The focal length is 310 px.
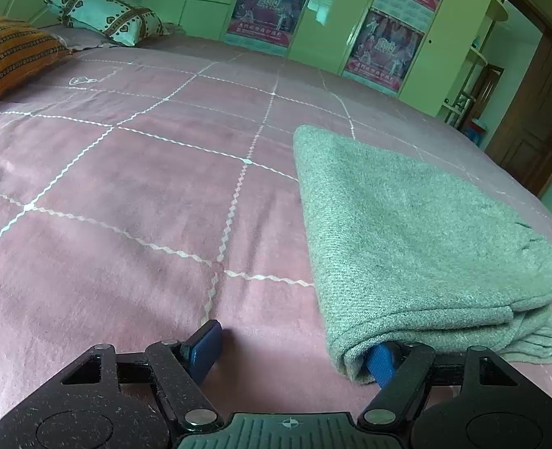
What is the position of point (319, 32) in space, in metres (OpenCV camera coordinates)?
(0.246, -1.183, 1.591)

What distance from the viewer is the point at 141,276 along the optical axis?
0.495ft

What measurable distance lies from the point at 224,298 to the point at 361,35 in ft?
6.432

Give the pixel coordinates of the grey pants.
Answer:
(413,235)

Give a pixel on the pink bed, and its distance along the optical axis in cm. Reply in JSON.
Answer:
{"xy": [136, 186], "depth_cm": 21.6}

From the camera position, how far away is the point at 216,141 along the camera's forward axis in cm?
31.6

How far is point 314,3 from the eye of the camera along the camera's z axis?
4.836ft

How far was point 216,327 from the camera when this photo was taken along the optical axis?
0.418ft

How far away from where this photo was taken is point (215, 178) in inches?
9.97

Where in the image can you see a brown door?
[548, 112]

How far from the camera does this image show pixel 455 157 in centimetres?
69.3

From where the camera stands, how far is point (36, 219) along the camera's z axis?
0.516ft

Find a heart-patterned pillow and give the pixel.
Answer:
(107, 16)

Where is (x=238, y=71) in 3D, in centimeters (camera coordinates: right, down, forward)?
(-8.7, -34.5, 62.5)

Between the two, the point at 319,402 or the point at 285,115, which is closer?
the point at 319,402

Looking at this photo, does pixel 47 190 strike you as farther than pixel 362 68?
No

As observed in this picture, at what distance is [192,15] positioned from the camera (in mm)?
1508

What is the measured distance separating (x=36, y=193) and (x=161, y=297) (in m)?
0.139

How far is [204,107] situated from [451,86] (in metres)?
2.053

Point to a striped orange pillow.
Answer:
(1, 55)

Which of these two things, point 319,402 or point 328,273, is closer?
point 319,402

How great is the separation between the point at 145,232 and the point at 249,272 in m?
0.070
